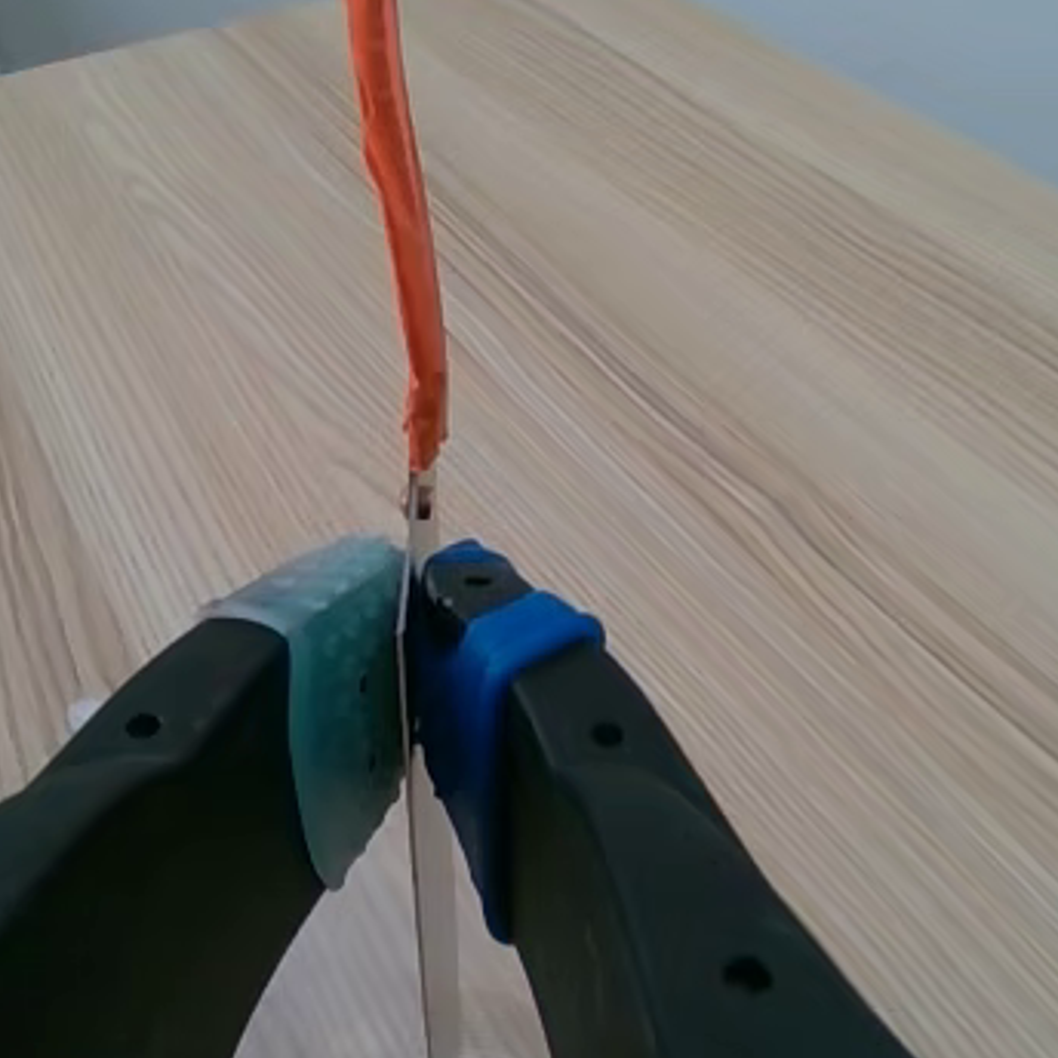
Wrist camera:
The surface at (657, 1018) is 18.0 cm above the tabletop.
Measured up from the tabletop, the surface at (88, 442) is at 0.0 cm.
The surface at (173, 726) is 17.1 cm above the tabletop.
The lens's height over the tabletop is 24.1 cm.
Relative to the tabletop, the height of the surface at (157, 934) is 16.4 cm.
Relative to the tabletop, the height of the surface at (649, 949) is 17.8 cm.
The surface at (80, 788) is 17.5 cm above the tabletop.
